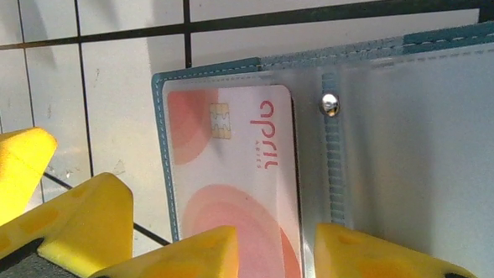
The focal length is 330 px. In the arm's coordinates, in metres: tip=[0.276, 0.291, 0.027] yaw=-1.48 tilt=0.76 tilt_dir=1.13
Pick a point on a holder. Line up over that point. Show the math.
Holder: at (239, 167)
Where the gripper would land: (297, 229)
Gap right in the image ≈ -0.022 m
Gap up in the image ≈ 0.016 m
Image right, in the arm's axes = (cos(yaw), sin(yaw)) = (cos(-1.48), sin(-1.48)) = (0.091, -0.996)
Image up, in the arm's axes = (-sin(yaw), cos(yaw)) = (0.996, 0.091)
Move = gap right × image right + gap up × image up = -0.022 × (0.091, -0.996) + 0.016 × (0.996, 0.091) = (0.014, 0.023) m
Goal = tip + move = (0.276, 0.291) + (0.014, 0.023) = (0.290, 0.314) m
Distance to move = √(0.014² + 0.023²) = 0.027 m
Lined up before moving (within 0.02 m)? 0.027 ≥ 0.02, so no
